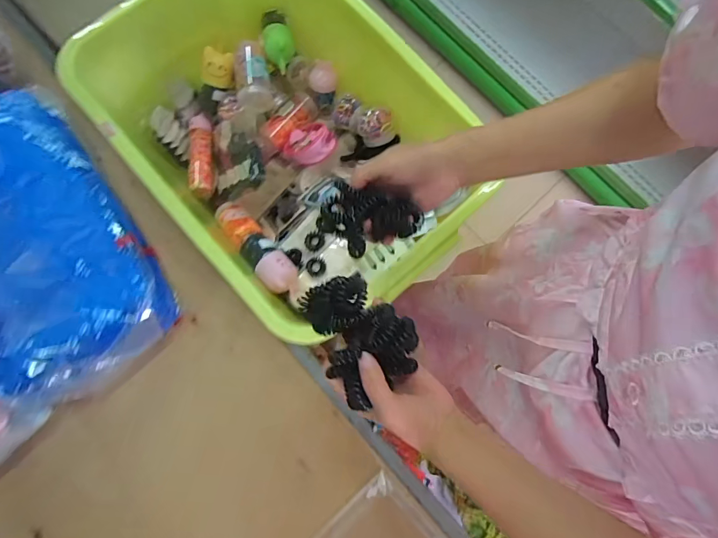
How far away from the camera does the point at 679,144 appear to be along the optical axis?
1.081 ft

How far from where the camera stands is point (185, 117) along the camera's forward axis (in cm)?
72.7

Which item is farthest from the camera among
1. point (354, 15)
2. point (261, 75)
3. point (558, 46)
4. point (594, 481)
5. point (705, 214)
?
point (558, 46)

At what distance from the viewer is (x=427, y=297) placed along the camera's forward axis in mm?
746

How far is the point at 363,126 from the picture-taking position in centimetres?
66.0

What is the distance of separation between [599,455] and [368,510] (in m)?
0.28

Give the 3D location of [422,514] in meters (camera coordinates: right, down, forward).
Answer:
(0.075, 0.293, 0.470)

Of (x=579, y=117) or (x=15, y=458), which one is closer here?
(x=579, y=117)

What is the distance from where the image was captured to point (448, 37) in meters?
1.32

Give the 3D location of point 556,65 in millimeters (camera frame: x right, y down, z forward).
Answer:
(627, -649, 1253)

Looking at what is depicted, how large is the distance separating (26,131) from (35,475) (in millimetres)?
416

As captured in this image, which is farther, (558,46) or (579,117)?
(558,46)

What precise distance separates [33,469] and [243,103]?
22.87 inches

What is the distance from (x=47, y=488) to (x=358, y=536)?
37.2cm

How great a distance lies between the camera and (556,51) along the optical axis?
4.130ft

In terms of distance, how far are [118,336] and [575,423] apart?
0.46m

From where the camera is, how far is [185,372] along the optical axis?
0.49m

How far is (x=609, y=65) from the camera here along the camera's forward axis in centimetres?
121.7

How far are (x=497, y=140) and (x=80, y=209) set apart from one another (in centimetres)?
47.9

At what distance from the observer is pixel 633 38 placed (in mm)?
1199

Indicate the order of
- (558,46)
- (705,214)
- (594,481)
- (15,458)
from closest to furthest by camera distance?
(705,214), (594,481), (15,458), (558,46)

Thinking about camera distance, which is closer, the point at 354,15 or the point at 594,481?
the point at 594,481

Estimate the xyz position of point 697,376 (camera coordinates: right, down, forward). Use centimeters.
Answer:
(14.6, 4.6, 17.0)
